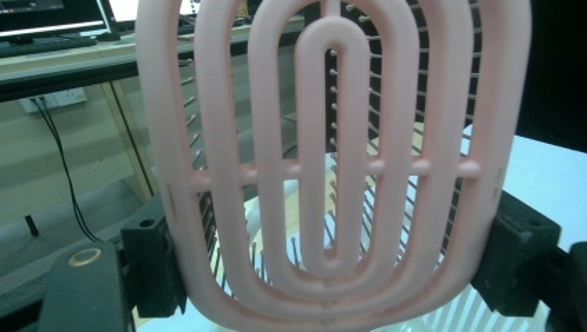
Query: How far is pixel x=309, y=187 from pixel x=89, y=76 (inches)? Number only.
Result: 32.8
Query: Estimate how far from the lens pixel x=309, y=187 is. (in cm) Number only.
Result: 6.7
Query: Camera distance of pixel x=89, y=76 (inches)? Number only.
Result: 27.8
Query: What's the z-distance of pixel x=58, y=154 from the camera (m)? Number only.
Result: 1.022
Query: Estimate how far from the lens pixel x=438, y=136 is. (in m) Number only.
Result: 0.063
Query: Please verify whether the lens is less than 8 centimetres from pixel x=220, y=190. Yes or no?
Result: yes
